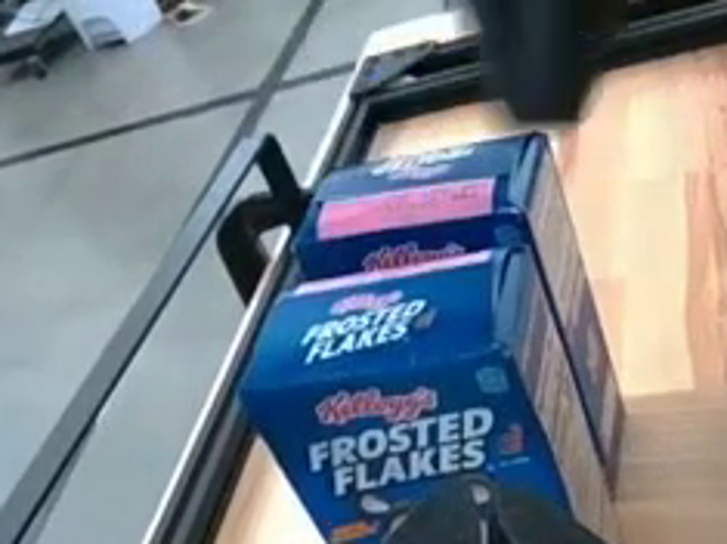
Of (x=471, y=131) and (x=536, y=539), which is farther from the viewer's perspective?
(x=471, y=131)

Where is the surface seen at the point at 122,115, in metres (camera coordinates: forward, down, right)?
(3.564, -0.538, -0.835)

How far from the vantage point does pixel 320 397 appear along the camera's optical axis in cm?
24.7

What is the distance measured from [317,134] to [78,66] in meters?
1.693

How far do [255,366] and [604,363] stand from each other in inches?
5.30

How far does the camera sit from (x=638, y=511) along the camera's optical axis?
32.3cm

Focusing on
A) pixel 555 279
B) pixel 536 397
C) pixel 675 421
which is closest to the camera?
pixel 536 397

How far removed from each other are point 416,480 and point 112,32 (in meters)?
4.181

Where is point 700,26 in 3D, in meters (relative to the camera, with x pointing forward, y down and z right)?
(0.654, -0.158, 0.219)

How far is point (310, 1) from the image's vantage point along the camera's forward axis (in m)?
3.752

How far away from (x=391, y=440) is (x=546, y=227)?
3.21 inches

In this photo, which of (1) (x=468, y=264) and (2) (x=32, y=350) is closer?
(1) (x=468, y=264)

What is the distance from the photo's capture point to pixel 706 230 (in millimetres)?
505

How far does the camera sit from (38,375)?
7.819ft

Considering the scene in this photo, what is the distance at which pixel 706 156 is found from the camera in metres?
0.556

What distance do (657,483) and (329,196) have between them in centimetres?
14.5

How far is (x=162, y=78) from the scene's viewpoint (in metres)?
3.711

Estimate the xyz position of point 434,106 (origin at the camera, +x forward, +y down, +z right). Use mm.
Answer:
(723, -116, 51)

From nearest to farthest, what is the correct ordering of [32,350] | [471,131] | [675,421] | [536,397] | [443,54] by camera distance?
[536,397]
[675,421]
[471,131]
[443,54]
[32,350]

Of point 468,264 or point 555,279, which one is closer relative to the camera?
point 468,264

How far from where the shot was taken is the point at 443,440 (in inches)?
9.72

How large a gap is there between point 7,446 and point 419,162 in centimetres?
209.3

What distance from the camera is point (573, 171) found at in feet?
1.947
